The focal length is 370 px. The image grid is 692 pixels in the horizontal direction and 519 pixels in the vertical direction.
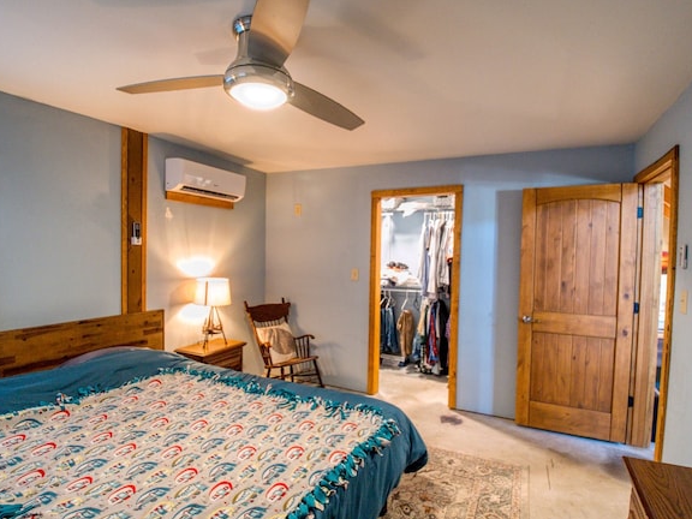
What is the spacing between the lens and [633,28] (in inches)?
58.7

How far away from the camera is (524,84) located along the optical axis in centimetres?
199

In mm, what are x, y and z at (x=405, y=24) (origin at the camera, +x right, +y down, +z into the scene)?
(238, -933, 1499)

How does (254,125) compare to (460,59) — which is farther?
(254,125)

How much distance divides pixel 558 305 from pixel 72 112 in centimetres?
384

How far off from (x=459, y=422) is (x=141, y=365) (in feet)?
8.33

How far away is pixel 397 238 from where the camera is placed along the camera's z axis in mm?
5578

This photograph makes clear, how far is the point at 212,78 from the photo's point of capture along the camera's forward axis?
1542 mm

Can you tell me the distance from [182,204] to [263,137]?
0.97m

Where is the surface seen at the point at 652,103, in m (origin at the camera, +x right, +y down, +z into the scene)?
(1.79, -0.90, 2.17)

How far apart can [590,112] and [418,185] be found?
5.03 feet

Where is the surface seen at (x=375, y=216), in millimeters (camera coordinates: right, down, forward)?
(303, -429, 3792)

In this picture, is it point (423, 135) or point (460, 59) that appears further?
point (423, 135)

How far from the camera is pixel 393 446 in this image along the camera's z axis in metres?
1.70

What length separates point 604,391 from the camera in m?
2.88

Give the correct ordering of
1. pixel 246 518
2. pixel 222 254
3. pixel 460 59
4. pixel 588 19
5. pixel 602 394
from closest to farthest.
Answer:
pixel 246 518 < pixel 588 19 < pixel 460 59 < pixel 602 394 < pixel 222 254

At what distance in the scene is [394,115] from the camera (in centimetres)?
247

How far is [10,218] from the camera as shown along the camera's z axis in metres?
2.24

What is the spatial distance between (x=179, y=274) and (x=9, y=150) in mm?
1421

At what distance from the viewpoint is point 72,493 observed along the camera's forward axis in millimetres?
1223

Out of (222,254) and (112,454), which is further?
(222,254)

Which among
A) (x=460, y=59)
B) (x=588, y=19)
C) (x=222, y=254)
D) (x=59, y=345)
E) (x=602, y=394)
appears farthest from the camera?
(x=222, y=254)

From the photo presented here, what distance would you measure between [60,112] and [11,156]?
44cm
